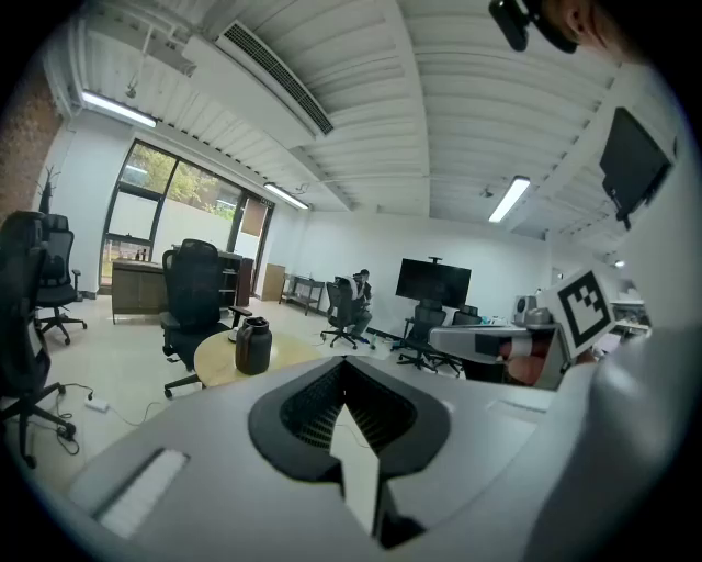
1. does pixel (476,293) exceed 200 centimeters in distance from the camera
Yes
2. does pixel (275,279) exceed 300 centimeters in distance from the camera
Yes
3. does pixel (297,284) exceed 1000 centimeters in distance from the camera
No
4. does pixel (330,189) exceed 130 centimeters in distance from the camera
Yes
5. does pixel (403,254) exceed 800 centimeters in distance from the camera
No
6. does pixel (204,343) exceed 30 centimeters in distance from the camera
Yes
